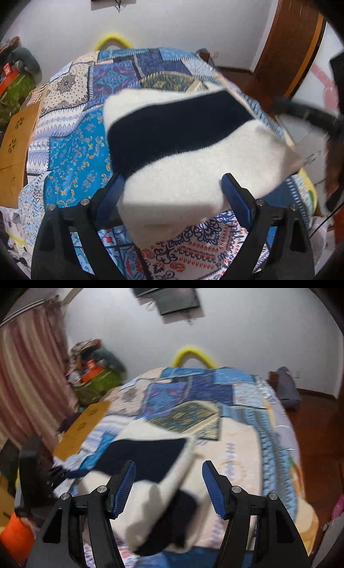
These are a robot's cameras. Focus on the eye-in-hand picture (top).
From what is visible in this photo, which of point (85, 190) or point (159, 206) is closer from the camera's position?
point (159, 206)

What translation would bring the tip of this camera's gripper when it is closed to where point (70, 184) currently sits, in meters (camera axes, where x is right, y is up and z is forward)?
(-0.196, -0.051, 0.053)

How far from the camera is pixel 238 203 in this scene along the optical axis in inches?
2.90

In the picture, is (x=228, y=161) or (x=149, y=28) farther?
(x=149, y=28)

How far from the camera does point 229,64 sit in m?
1.669

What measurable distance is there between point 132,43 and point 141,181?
1421 mm

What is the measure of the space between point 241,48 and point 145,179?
2175 mm

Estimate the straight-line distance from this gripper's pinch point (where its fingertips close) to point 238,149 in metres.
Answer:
0.076

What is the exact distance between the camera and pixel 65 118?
1.071 ft

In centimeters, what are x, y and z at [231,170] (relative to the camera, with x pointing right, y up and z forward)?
(5.8, -3.1, 12.0)

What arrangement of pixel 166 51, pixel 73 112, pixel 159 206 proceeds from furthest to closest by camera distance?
pixel 166 51 → pixel 73 112 → pixel 159 206

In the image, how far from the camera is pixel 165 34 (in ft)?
3.507

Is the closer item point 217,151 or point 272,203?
point 217,151

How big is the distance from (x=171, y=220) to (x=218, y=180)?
55 mm

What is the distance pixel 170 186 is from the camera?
4.19 inches

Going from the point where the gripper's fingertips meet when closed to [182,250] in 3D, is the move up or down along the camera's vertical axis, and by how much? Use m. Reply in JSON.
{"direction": "down", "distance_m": 0.093}

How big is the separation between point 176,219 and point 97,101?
1.277ft

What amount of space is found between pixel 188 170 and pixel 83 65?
62.3 cm

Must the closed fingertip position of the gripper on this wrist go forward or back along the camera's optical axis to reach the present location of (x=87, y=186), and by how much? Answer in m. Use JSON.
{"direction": "forward", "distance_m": 0.056}

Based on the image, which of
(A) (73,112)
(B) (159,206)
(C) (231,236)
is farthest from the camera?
(A) (73,112)

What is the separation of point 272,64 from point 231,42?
73.0cm

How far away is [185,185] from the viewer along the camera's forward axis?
10.7 cm

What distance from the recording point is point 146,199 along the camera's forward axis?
9.9 centimetres

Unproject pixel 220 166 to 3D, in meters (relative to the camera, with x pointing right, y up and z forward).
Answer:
(0.047, -0.027, 0.121)

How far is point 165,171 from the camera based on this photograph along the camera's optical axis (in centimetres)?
11.5

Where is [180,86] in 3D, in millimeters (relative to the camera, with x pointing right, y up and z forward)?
(19, 132, 315)

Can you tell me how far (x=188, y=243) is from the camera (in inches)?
4.69
